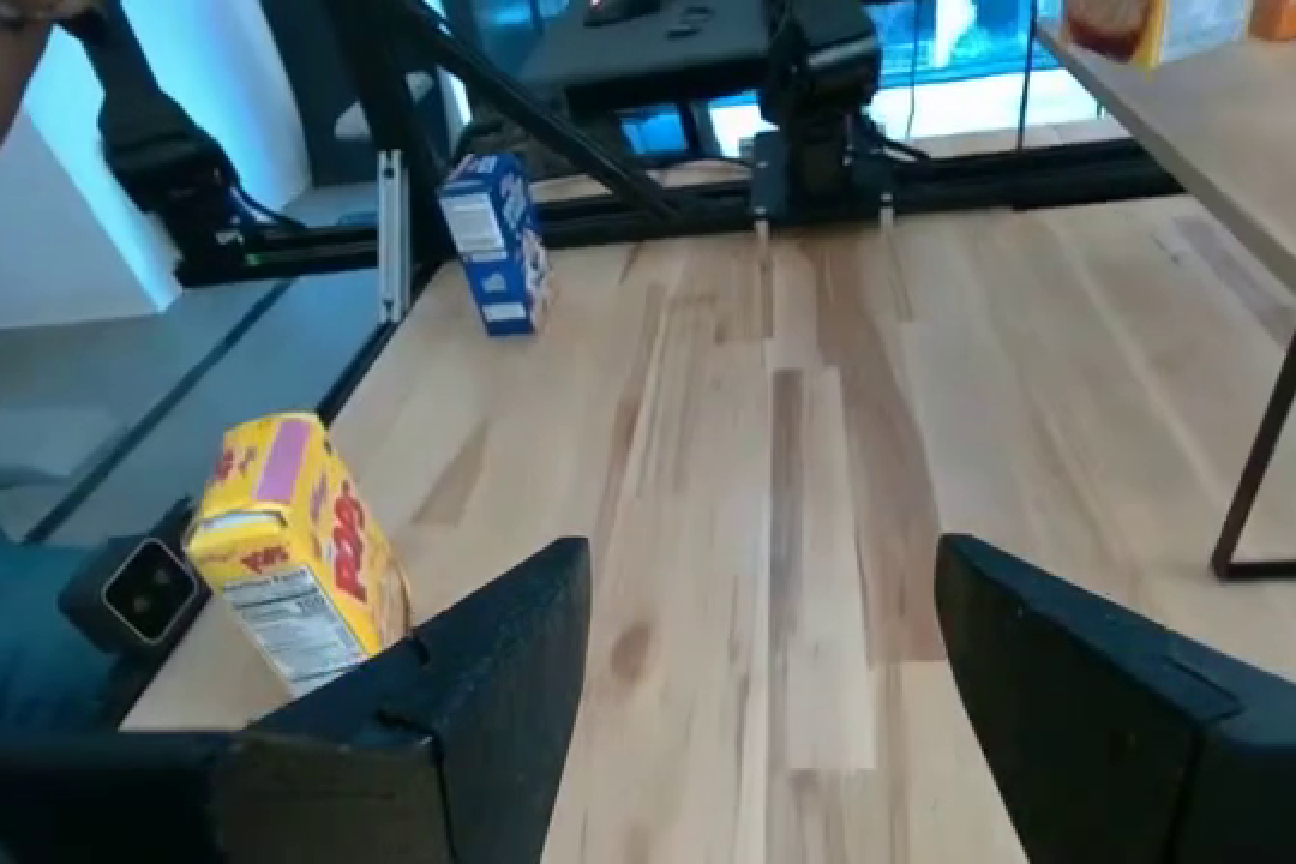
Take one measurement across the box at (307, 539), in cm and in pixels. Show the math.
Real span ~ 7.8 cm
Edges: (215, 591), (366, 507)
Span in pixels = sqrt((366 - 215)**2 + (591 - 507)**2) = 173 px
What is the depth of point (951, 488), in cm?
42.5
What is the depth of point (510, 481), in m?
0.48
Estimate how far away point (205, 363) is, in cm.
255.3
